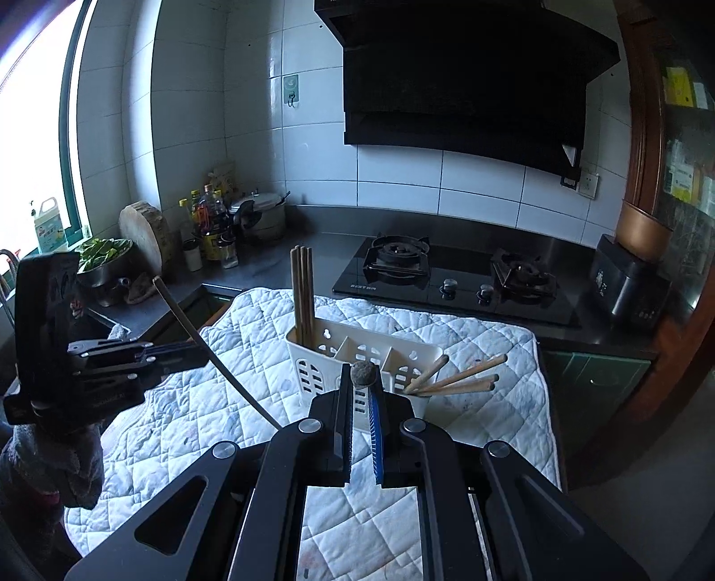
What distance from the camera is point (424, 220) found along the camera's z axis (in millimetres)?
1020

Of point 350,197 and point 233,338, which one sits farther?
point 350,197

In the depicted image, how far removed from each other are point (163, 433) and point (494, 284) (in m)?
0.929

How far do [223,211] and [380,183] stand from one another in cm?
60.7

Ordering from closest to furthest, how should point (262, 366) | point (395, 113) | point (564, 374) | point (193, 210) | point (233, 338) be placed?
point (262, 366) < point (233, 338) < point (564, 374) < point (395, 113) < point (193, 210)

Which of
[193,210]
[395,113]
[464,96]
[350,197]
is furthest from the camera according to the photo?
[350,197]

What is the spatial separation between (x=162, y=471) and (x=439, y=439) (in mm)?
441

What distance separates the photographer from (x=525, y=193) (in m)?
0.855

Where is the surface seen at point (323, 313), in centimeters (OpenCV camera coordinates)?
(-7.4, 2.2, 62.5)

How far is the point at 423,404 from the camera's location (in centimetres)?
31.5

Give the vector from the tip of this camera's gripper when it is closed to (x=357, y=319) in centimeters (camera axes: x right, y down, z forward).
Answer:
(0.2, -0.3, 47.7)

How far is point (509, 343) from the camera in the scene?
52.6 cm

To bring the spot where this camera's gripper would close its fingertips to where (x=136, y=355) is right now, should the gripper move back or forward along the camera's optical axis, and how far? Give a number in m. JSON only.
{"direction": "forward", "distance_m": 0.033}

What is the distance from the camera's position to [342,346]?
0.366 metres

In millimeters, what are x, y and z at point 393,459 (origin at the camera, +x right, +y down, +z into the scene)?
(11, 45, 71)

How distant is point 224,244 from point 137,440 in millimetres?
702

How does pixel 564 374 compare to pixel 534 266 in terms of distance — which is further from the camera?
pixel 534 266

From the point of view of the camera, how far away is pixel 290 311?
0.634 m

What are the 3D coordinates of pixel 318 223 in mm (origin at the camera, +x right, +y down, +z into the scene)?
(-163, -347, 1140)

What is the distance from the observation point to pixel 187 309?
0.750 metres

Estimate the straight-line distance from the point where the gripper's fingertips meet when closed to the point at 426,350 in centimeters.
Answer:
22.6

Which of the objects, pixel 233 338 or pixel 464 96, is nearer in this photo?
pixel 233 338

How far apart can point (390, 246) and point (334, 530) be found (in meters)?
0.811

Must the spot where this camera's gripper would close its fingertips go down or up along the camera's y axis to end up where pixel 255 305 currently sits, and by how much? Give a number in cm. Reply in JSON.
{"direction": "up", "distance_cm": 3.5}

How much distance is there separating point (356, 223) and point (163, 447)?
3.331 feet

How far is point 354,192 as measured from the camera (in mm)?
1060

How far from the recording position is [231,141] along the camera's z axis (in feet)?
3.398
